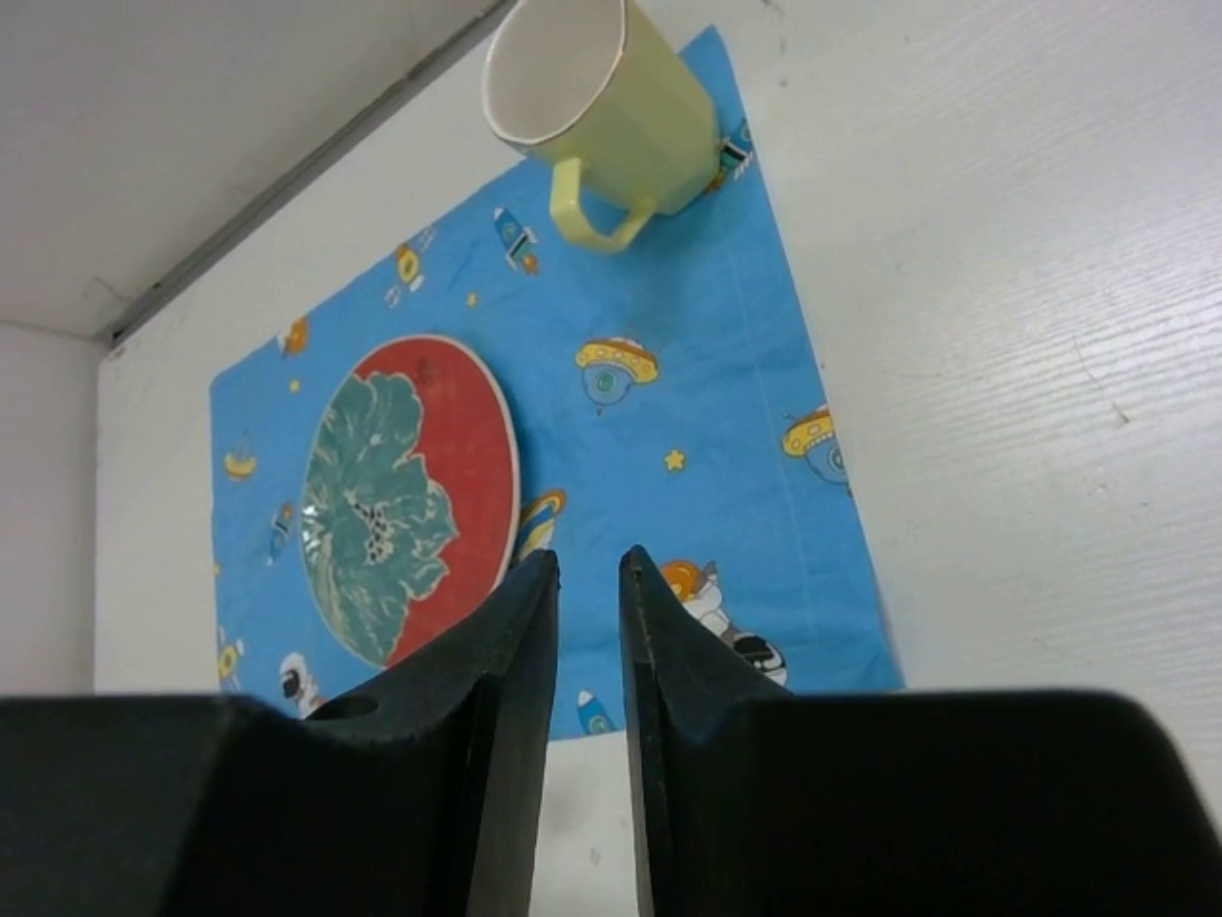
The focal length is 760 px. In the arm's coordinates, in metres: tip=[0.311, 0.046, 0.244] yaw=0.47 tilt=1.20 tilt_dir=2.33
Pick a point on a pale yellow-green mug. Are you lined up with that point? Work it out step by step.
Pale yellow-green mug: pixel (554, 58)
Spot straight below the gripper: (910, 599)
Error right in the image: about -0.109 m
Error up in the image: about 0.255 m
Image right, in the arm's axes = (cos(yaw), sin(yaw)) = (cos(0.47), sin(0.47)) = (0.892, 0.453)
Image up, in the arm's axes = (-sin(yaw), cos(yaw)) = (-0.453, 0.892)
Move = error right * image right + error up * image up = -0.109 * (0.892, 0.453) + 0.255 * (-0.453, 0.892) = (-0.213, 0.178) m
New position = tip + move = (0.311, 0.046) + (-0.213, 0.178) = (0.098, 0.224) m
Distance to move = sqrt((-0.213)^2 + 0.178^2) = 0.278 m
Lined up (within 0.02 m)? 0.278 >= 0.02, so no
